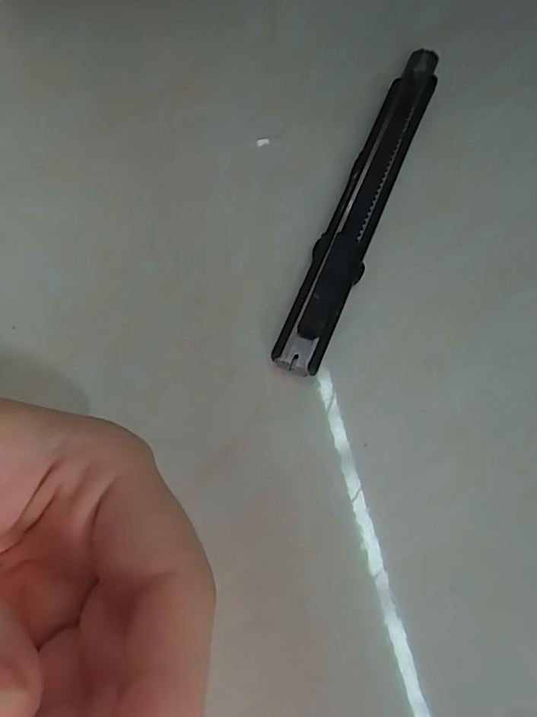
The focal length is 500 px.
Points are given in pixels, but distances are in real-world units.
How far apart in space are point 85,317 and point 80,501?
83mm

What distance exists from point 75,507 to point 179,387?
0.063 metres

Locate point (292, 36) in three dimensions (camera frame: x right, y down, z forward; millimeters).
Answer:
(10, -130, 204)

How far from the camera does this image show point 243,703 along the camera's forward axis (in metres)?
0.136

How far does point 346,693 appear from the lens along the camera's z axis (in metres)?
0.136

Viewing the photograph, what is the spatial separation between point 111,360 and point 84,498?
0.231 ft

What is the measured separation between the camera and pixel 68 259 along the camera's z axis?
0.578 feet

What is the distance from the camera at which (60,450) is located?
109 millimetres

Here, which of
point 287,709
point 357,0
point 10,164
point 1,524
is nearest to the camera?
point 1,524

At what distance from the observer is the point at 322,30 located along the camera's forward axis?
0.205 meters

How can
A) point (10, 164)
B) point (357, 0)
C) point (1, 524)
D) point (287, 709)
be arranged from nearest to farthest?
point (1, 524) < point (287, 709) < point (10, 164) < point (357, 0)

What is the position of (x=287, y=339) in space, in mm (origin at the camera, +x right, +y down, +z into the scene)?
(6, -6, 155)

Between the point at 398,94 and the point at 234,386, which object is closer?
the point at 234,386

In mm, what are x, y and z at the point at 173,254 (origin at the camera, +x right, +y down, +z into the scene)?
(-33, -36, 173)

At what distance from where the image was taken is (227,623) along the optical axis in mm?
141

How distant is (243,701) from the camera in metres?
0.136

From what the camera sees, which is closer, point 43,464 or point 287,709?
point 43,464

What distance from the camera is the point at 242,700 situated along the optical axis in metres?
0.136

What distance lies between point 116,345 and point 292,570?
3.54 inches

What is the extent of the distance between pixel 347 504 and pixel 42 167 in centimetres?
16.0

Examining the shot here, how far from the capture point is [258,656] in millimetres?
139

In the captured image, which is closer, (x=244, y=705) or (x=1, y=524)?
(x=1, y=524)
